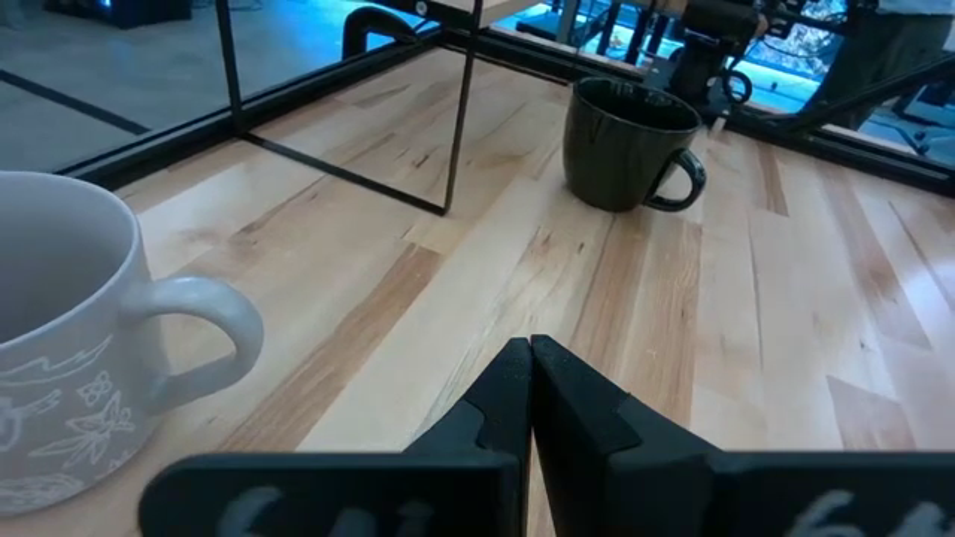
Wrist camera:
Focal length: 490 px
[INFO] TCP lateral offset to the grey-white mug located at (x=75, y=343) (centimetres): left by 13.5
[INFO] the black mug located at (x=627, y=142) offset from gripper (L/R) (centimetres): right by 10.2
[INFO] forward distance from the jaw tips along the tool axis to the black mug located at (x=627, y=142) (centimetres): 29.3
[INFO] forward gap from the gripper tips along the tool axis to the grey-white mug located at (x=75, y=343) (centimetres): 3.3
